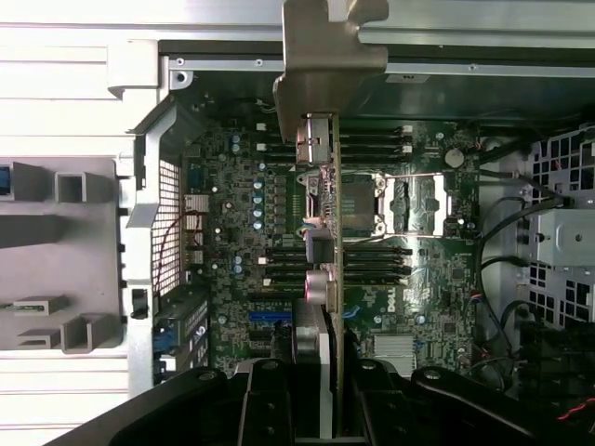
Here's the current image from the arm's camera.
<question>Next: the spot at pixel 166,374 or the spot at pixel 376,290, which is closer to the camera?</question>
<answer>spot at pixel 166,374</answer>
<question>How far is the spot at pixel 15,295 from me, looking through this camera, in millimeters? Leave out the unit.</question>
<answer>393</answer>
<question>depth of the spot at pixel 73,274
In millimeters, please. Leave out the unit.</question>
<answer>395</answer>
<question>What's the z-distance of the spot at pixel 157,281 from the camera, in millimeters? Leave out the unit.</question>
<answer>272</answer>
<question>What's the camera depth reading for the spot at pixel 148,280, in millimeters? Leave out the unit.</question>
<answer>233</answer>
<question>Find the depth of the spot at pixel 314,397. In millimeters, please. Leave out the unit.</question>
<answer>113</answer>
